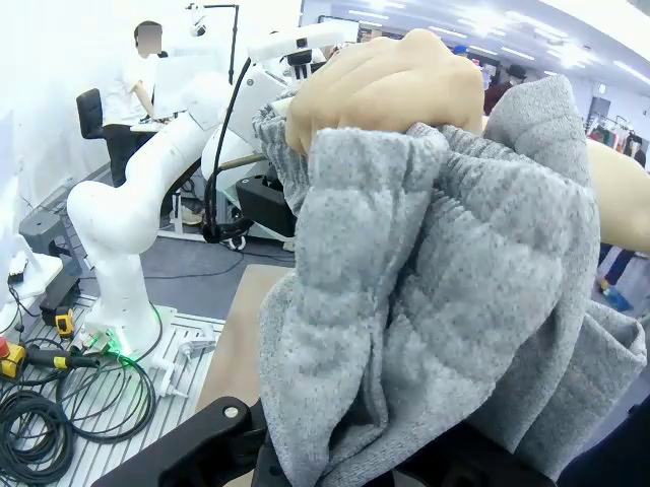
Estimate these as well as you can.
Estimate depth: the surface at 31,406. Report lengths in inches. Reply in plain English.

In this image, the depth of the surface at 31,406 is roughly 21.3 in.

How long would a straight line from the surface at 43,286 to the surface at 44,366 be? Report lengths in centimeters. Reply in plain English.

Between the surface at 43,286 and the surface at 44,366, the distance is 25.8 cm.

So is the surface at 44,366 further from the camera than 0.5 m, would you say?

Yes.

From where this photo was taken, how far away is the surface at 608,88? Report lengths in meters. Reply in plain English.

The estimated depth of the surface at 608,88 from the camera is 4.757 m.

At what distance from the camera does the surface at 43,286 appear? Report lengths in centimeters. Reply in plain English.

The camera is separated from the surface at 43,286 by 79.4 cm.

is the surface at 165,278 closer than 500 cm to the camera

Yes.

